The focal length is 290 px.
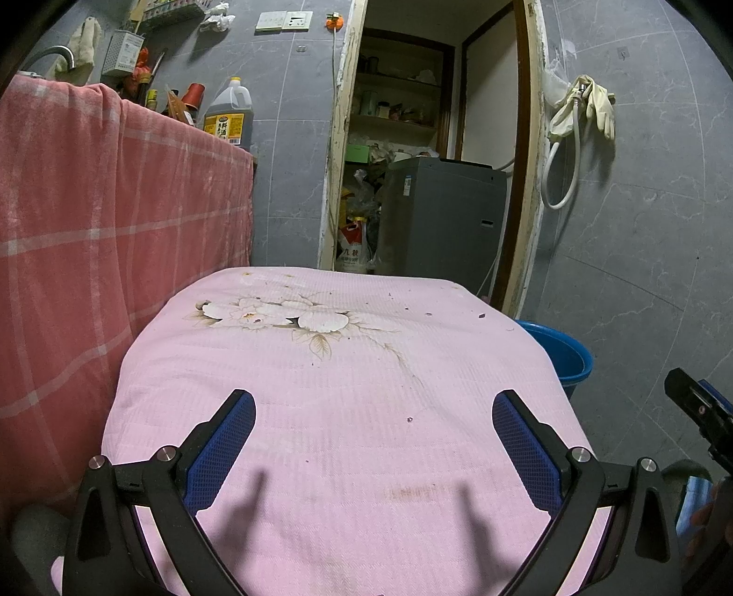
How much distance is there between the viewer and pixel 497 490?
0.394 feet

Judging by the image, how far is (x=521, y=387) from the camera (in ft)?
0.711

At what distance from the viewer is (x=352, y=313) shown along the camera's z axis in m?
0.309

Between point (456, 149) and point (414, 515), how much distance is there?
7.075ft

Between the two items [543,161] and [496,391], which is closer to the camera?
[496,391]

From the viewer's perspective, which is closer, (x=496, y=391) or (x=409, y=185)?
(x=496, y=391)

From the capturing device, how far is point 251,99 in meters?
0.612

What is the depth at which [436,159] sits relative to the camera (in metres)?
1.124

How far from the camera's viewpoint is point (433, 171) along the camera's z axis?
3.738 ft

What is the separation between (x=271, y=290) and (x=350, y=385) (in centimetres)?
22.3

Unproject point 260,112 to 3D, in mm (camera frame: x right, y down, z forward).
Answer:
(-307, -538, 664)

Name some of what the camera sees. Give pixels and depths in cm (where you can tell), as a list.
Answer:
- red checked cloth (89, 220)
- pink quilted cloth (350, 416): 17.0 cm
- grey machine (440, 214): 121.5 cm
- oil jug (228, 117): 58.5 cm

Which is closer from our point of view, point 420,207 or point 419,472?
point 419,472

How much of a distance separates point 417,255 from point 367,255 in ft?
1.950

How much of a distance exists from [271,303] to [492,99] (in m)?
1.763

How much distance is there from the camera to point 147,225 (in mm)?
261

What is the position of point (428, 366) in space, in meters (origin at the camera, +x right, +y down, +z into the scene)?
(0.051, 0.057, 0.229)

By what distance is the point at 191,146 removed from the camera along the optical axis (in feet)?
1.030
